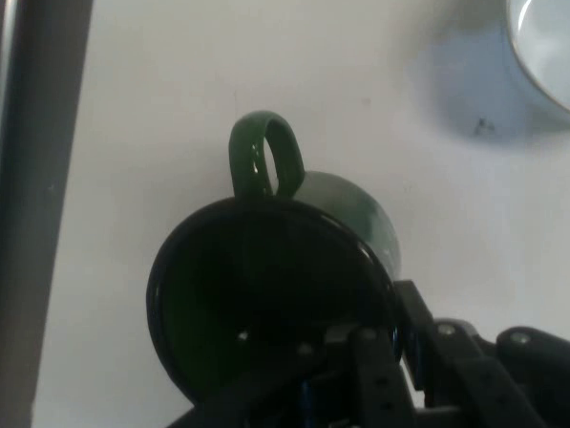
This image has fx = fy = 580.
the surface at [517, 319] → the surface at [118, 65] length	300mm
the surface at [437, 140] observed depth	344mm
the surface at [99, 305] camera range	415mm
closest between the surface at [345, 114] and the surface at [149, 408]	the surface at [345, 114]
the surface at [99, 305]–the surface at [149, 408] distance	82mm
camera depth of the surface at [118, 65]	389mm
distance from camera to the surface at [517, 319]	344mm
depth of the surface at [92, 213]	407mm
